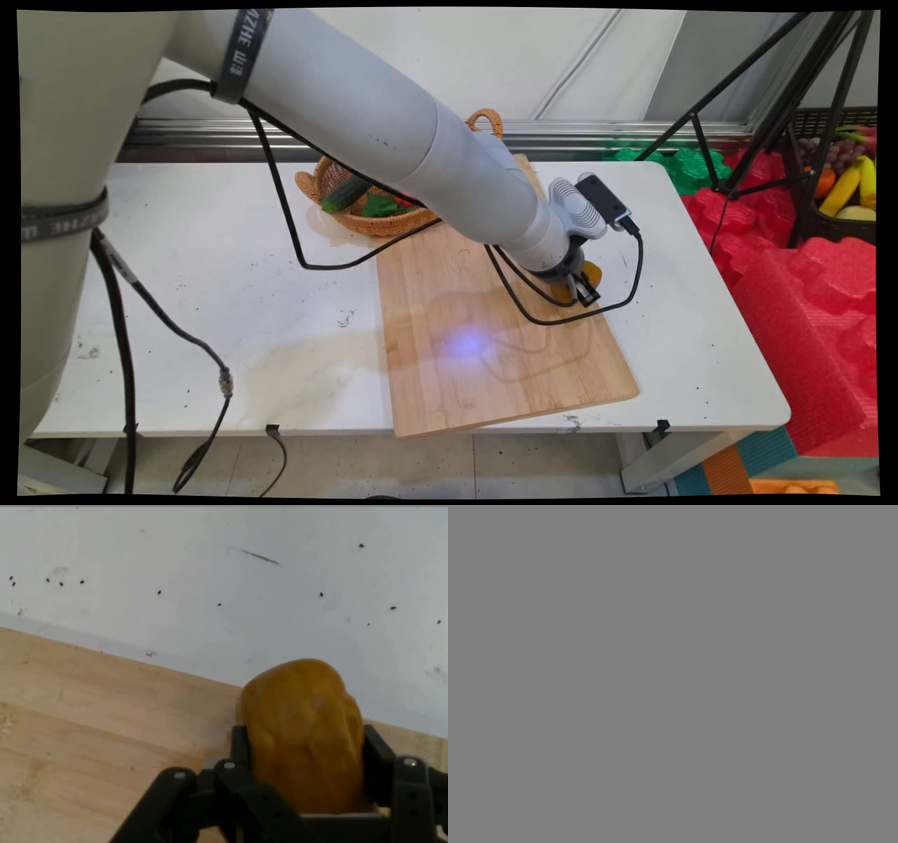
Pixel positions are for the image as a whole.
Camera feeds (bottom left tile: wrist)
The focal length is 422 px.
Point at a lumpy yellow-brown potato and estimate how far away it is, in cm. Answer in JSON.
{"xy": [308, 725], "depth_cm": 15.8}
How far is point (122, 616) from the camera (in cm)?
29.1
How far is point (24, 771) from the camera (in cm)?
24.3
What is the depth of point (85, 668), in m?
0.259
